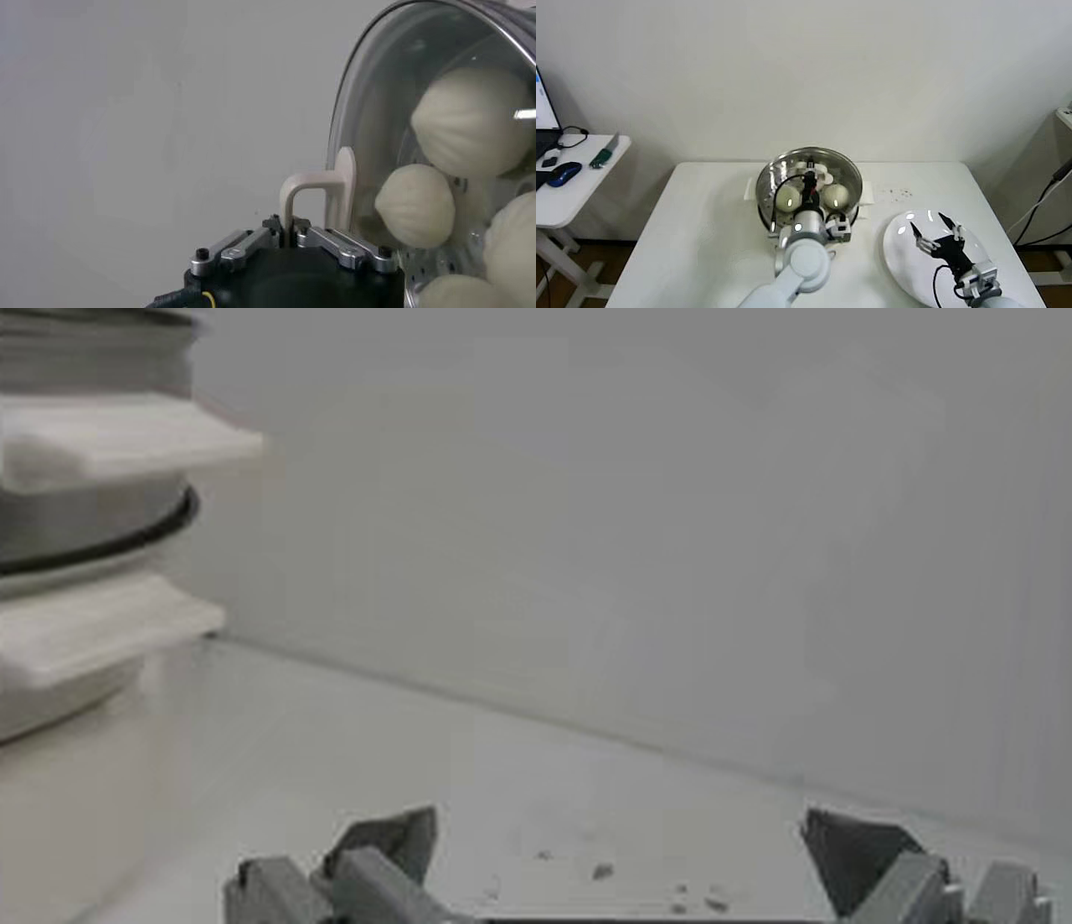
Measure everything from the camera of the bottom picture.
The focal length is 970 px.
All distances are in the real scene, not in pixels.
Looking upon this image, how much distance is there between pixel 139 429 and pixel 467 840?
25.9 cm

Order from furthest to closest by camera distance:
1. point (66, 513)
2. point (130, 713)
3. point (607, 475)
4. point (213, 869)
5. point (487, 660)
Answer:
point (487, 660) > point (607, 475) > point (213, 869) > point (130, 713) > point (66, 513)

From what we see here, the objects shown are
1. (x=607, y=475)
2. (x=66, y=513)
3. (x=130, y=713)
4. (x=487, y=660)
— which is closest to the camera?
(x=66, y=513)

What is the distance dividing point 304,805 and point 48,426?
0.858 ft

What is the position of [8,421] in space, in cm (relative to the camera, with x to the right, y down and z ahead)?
(-14.0, -5.1, 25.9)

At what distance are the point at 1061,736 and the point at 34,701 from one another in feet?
1.653

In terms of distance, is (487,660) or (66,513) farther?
(487,660)

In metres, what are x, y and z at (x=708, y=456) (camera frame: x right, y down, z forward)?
(0.099, -0.091, 0.546)

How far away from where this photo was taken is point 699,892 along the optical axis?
0.453 metres

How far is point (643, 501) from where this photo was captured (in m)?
0.564

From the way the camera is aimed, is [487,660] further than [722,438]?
Yes

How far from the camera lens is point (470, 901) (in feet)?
1.389

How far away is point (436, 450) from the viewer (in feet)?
1.950

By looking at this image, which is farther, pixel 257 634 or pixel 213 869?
pixel 257 634

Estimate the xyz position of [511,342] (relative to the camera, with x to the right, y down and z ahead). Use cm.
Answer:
(-1.4, -16.1, 56.7)

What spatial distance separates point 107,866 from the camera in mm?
376

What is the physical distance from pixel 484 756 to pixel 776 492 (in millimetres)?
224

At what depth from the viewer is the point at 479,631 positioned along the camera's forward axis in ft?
2.017

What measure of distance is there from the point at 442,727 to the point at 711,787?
6.44 inches

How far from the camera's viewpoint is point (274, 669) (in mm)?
637

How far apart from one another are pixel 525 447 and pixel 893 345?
21.5 centimetres

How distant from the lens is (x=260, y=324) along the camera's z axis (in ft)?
2.009

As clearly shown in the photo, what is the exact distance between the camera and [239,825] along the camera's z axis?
0.456m
